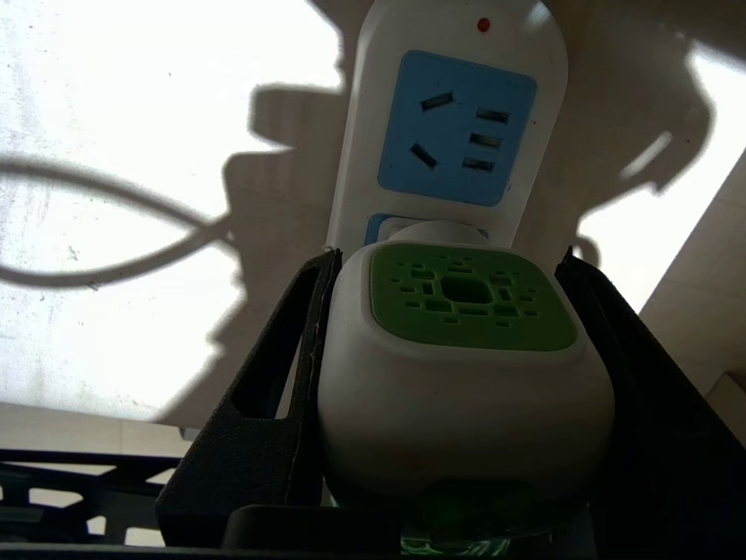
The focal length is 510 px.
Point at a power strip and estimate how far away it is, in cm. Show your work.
Pixel: (461, 59)
Endpoints: (348, 112), (546, 144)
Size in pixels = sqrt((546 - 348)**2 + (144 - 112)**2) = 201 px
True size ~ 4.8 cm
Depth = focal length * true size / size in pixels = 510 * 4.8 / 201 = 12.2 cm
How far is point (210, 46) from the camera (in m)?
0.141
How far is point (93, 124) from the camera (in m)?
0.151
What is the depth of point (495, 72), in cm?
11.3
